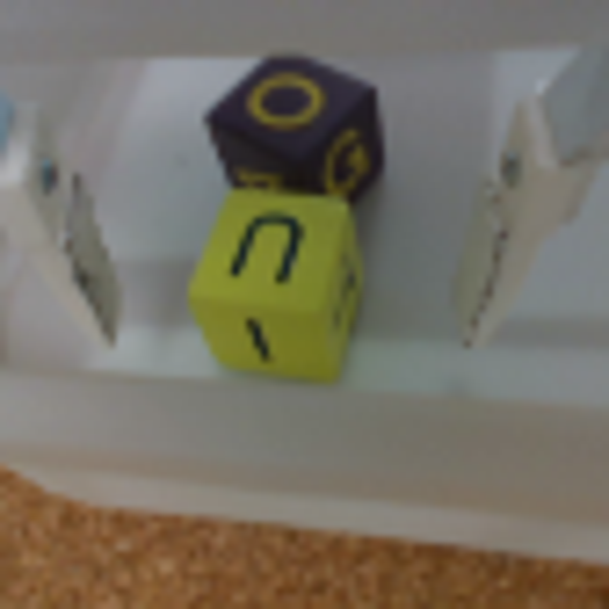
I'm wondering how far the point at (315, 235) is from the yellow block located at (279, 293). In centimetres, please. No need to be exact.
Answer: 2 centimeters
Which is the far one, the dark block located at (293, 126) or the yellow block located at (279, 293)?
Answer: the dark block
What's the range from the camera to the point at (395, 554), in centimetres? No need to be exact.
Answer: 17 centimeters
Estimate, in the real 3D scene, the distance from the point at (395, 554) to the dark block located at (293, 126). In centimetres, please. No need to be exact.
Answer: 11 centimeters
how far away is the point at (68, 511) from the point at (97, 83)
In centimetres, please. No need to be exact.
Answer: 14 centimeters
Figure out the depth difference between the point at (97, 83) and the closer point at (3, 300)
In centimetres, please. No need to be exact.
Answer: 4 centimeters
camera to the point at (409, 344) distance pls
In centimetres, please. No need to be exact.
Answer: 19 centimeters
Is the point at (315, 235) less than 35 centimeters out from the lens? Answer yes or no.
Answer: yes
